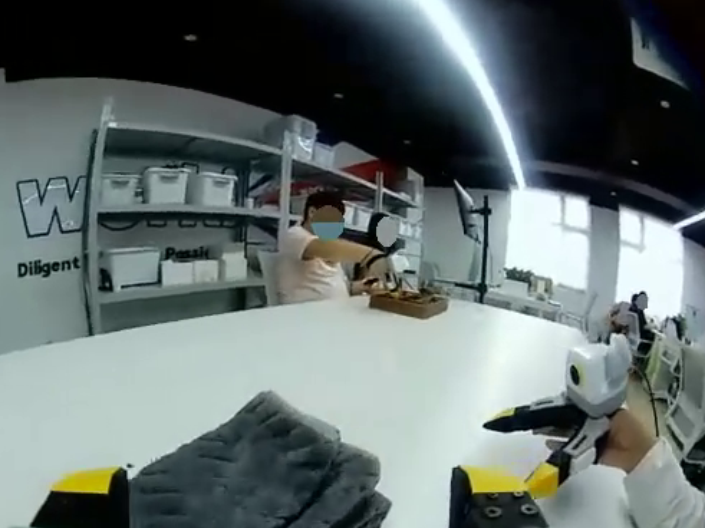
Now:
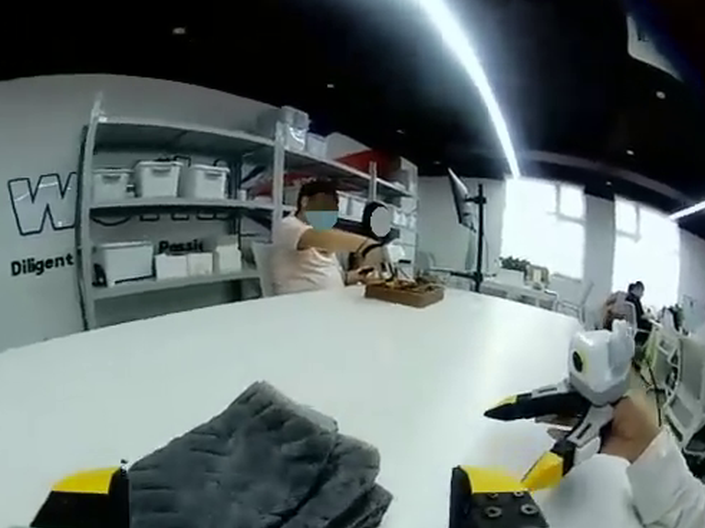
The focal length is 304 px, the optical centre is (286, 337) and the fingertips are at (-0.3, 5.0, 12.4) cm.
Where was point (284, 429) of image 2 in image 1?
[290, 437]
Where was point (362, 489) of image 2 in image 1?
[362, 496]
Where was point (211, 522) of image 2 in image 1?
[216, 526]
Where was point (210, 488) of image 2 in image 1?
[217, 493]
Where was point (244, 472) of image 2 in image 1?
[251, 478]
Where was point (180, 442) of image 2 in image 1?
[188, 448]
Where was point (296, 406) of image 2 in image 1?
[302, 416]
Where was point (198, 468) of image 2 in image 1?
[206, 474]
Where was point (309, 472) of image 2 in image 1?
[312, 478]
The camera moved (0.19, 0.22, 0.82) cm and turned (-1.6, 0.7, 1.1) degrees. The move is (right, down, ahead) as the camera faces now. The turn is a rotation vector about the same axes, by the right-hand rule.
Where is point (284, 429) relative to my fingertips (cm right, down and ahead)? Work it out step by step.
Match in image 1: (290, 437)
Lens distortion: small
With the camera's turn undone = (290, 437) rotated by (1.6, -0.7, -1.1) degrees = (288, 428)
Shift in x = 288 − 284 = 4 px, too small to triangulate
Depth ≈ 18.1 cm
Right of the camera ≈ -0.1 cm
Down from the camera ≈ 5.7 cm
Offset = (right, down, depth) − fingertips = (-0.1, 5.7, 18.1) − (-0.3, 5.0, 12.4) = (0.2, 0.7, 5.7) cm
Between the fingers? no
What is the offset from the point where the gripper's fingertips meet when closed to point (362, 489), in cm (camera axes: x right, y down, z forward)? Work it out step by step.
Match in image 1: (362, 496)
Lens distortion: too large to triangulate
Depth ≈ 16.5 cm
Right of the camera ≈ 4.7 cm
Down from the camera ≈ 9.3 cm
Offset = (right, down, depth) − fingertips = (4.7, 9.3, 16.5) − (-0.3, 5.0, 12.4) = (5.0, 4.3, 4.1) cm
Between the fingers? no
